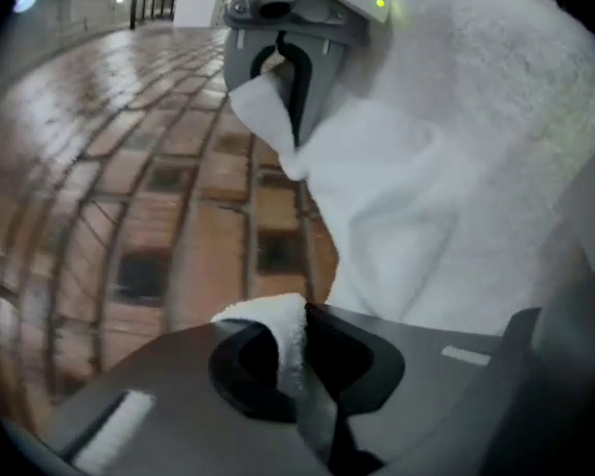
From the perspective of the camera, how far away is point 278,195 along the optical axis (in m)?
0.174

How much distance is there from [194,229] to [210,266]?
3.6 cm

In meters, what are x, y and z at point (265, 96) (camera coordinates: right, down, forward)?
(-0.027, -0.116, 0.100)

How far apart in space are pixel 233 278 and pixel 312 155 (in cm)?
12.9

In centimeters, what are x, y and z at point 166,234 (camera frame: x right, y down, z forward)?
(-10.9, -0.2, 11.0)

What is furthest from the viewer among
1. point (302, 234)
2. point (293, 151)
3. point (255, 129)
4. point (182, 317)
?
point (302, 234)

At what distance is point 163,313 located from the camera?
0.088 m

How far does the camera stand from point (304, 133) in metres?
0.129

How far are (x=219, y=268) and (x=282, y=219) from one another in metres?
0.079

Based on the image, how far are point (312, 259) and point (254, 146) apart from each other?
167 mm

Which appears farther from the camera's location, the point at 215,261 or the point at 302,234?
the point at 302,234

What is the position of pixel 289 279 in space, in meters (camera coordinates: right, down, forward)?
(-0.007, 0.038, 0.142)

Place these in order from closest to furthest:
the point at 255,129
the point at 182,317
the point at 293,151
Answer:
1. the point at 182,317
2. the point at 255,129
3. the point at 293,151

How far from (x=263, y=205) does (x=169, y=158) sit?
0.123m

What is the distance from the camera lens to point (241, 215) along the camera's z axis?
0.479 feet

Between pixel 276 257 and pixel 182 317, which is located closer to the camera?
pixel 182 317

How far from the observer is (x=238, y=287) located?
121 millimetres

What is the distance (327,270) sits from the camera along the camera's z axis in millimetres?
163

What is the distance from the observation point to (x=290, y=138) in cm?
13.0

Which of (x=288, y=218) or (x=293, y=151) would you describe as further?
(x=288, y=218)

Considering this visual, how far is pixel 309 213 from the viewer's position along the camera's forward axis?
18.3cm

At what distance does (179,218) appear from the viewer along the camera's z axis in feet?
0.390

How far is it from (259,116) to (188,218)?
0.352ft
